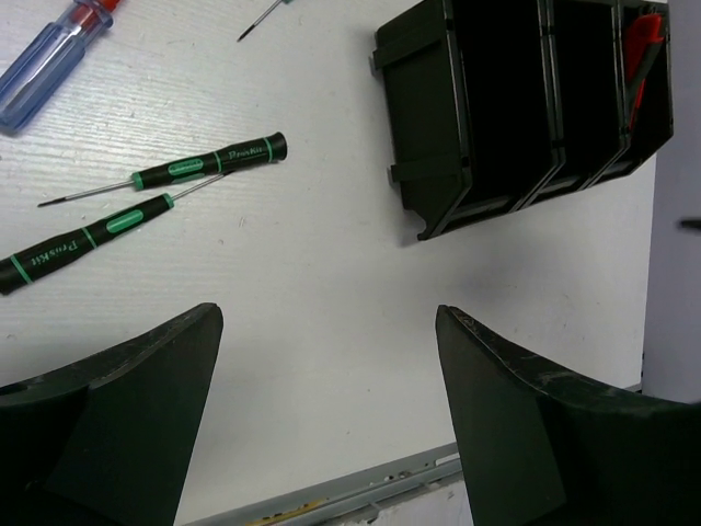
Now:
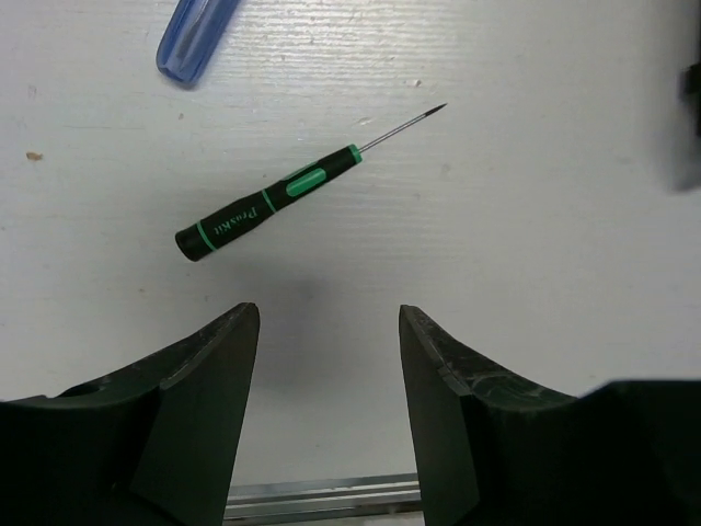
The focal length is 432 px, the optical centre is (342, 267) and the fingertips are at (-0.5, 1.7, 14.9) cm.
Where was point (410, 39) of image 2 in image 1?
[211, 125]
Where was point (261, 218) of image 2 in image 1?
[81, 252]
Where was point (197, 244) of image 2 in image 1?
[11, 277]
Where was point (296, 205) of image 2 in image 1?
[113, 245]
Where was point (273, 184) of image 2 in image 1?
[93, 223]
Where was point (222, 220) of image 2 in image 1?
[41, 252]
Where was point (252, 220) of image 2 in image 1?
[72, 253]
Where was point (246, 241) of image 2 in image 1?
[62, 277]
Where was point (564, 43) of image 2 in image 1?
[317, 142]
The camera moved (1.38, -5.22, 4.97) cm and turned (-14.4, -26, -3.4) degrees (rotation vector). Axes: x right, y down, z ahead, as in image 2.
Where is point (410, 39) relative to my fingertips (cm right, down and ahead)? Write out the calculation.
In image 1: (211, 125)
Lens distortion: small
Without the rotation = (211, 125) rotated by (14.4, 26, 3.4) degrees = (422, -7)
Shift in y = -7 - 39 = -46 px
Pixels from centre = -7 - 267 = -274 px
Depth = (focal length * move down - pixels from centre * move ahead) / shift = (432 * (-5.22) - (-274) * 4.97) / (-46) = (-2255.04 - (-1361.78)) / (-46) = -893.26 / (-46) = 19.4 cm
Right of the camera = (x - centre x) * depth / focal length = (410 - 342) * 19.4 / 432 = 3.1 cm
Down from the camera = (y - centre y) * depth / focal length = (39 - 267) * 19.4 / 432 = -10.2 cm
Offset = (right, down, depth) - fingertips = (3.1, -10.2, 19.4) - (-0.5, 1.7, 14.9) = (3.6, -11.9, 4.5) cm
Would closing now pinch that exact spot? no
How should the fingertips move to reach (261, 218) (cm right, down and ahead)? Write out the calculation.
In image 1: (81, 252)
Lens distortion: small
Without the rotation = (81, 252) rotated by (14.4, 26, 3.4) degrees = (303, 140)
Shift in y = 140 - 218 = -78 px
Pixels from centre = 140 - 267 = -127 px
Depth = (focal length * move down - pixels from centre * move ahead) / shift = (432 * (-5.22) - (-127) * 4.97) / (-78) = (-2255.04 - (-631.19)) / (-78) = -1623.85 / (-78) = 20.8 cm
Right of the camera = (x - centre x) * depth / focal length = (261 - 342) * 20.8 / 432 = -3.9 cm
Down from the camera = (y - centre y) * depth / focal length = (218 - 267) * 20.8 / 432 = -2.4 cm
Offset = (right, down, depth) - fingertips = (-3.9, -2.4, 20.8) - (-0.5, 1.7, 14.9) = (-3.4, -4.1, 5.9) cm
Would closing now pinch that exact spot? no
